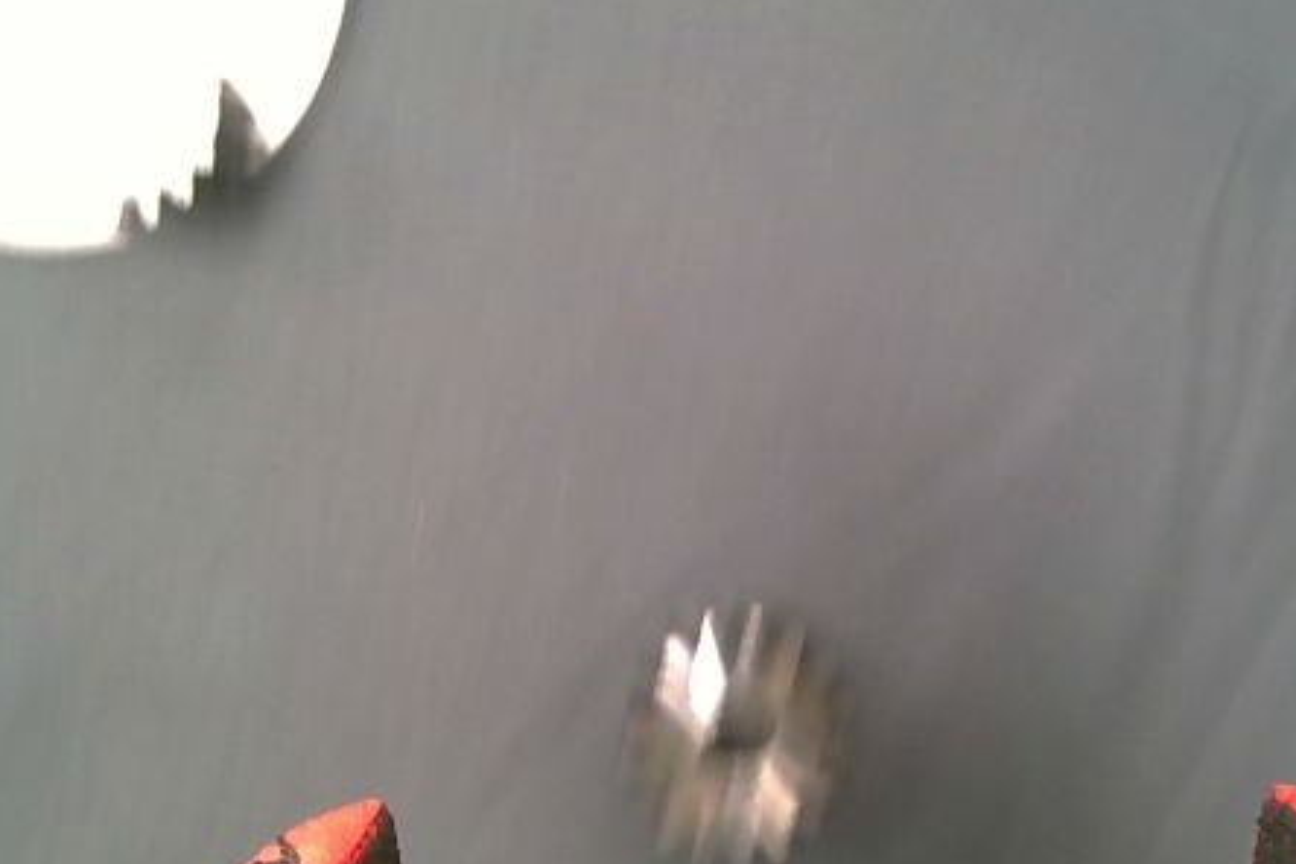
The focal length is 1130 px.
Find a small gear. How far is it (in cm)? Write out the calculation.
Location: (737, 713)
Edges: (631, 738), (836, 738)
Size in pixels = 836 - 631 = 205 px
True size ≈ 5.4 cm
Distance = focal length · true size / size in pixels = 1130 · 5.4 / 205 = 29.8 cm
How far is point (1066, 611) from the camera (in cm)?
29.8
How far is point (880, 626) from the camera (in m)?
0.291
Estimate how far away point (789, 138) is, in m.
0.269
